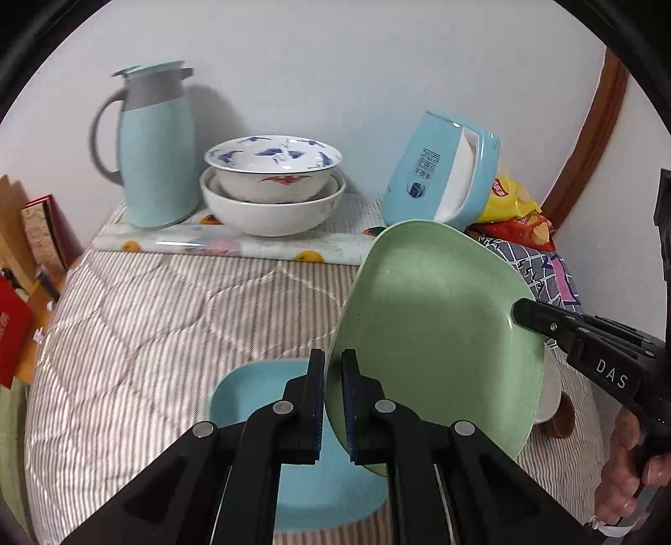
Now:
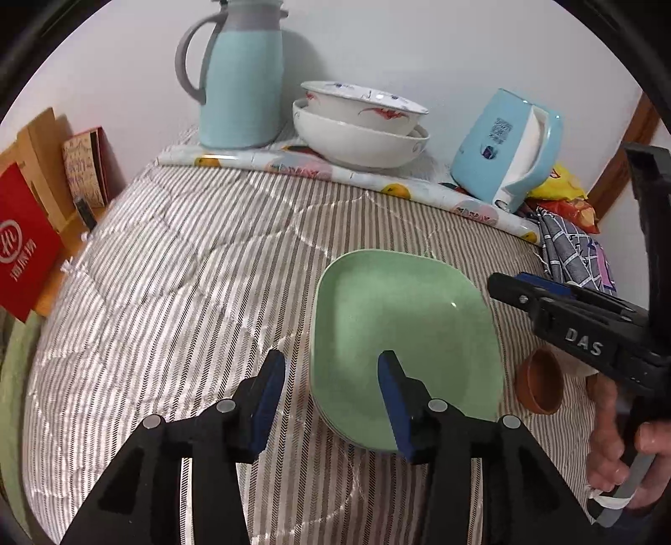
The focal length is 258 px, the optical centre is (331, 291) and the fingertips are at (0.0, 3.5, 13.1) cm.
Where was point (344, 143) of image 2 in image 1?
[246, 221]
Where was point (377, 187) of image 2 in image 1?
[288, 257]
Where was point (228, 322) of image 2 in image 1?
[157, 416]
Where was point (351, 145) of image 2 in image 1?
[253, 222]
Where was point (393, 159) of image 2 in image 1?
[301, 224]
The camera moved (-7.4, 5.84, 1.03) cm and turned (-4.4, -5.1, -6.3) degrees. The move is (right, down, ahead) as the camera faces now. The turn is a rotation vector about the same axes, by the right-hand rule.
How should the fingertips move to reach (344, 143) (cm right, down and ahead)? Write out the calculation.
Match in image 1: (246, 221)
Lens distortion: too large to triangulate
Depth by eye ≈ 25.6 cm
Right of the camera ≈ 1.4 cm
Down from the camera ≈ -16.6 cm
From the fingertips = (right, down, depth) - fingertips = (1.4, -16.6, 25.6) - (0.0, 3.5, 13.1) = (1.4, -20.1, 12.5) cm
If I closed now, would that point be between the fingertips? no
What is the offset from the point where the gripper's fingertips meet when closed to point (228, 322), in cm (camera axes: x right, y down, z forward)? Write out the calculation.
Match in image 1: (157, 416)
Lens distortion: too large to triangulate
Depth by eye ≈ 18.6 cm
Right of the camera ≈ -7.9 cm
Down from the camera ≈ 2.4 cm
From the fingertips = (right, down, depth) - fingertips = (-7.9, 2.4, 18.6) - (0.0, 3.5, 13.1) = (-7.9, -1.1, 5.5) cm
If I closed now, would that point be between the fingertips? no
